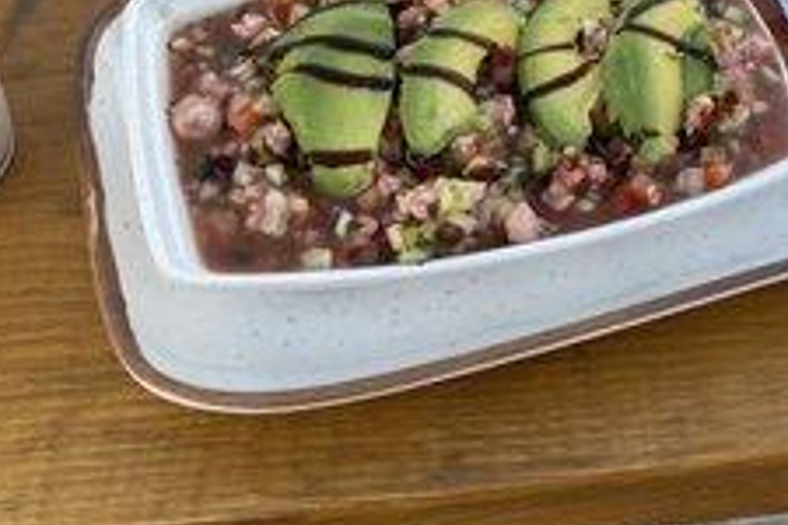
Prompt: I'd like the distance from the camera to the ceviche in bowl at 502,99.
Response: 89.3 cm

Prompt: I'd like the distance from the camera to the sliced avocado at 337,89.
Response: 87.0 cm

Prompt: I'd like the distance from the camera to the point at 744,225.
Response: 89.7 cm

